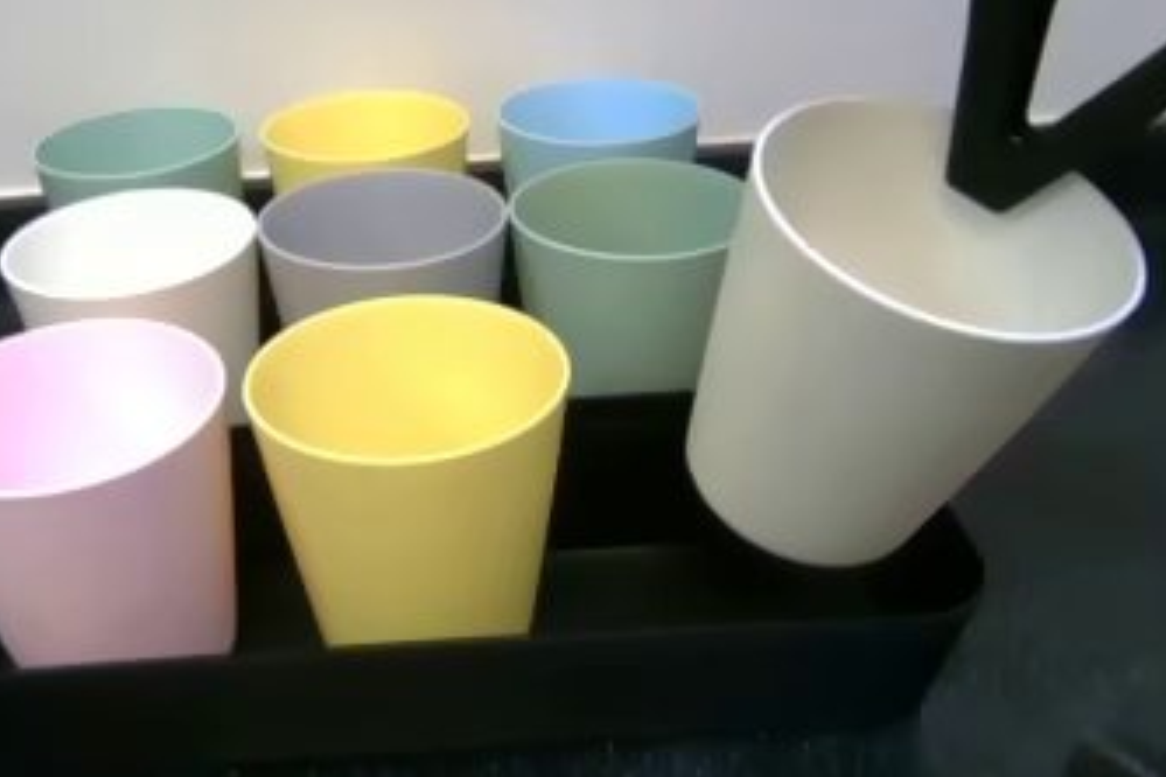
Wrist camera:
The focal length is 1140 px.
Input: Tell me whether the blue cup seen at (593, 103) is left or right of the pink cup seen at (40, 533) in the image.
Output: right
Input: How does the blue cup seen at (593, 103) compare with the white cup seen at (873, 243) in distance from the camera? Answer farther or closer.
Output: farther
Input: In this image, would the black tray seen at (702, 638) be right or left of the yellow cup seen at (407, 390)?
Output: right
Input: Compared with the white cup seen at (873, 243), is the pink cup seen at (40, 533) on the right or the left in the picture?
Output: left
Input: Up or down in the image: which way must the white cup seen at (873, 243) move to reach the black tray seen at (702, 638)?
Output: down
